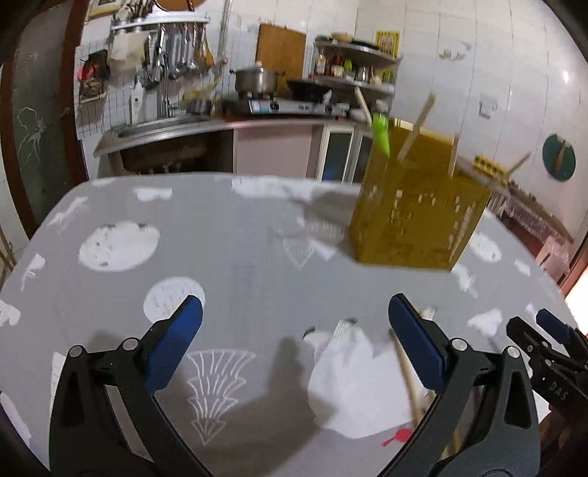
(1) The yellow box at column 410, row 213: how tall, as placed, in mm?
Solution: It stands 147 millimeters high.
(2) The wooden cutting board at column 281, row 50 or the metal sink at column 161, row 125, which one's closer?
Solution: The metal sink, by the look of it.
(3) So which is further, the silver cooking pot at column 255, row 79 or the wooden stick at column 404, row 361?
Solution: The farther one is the silver cooking pot.
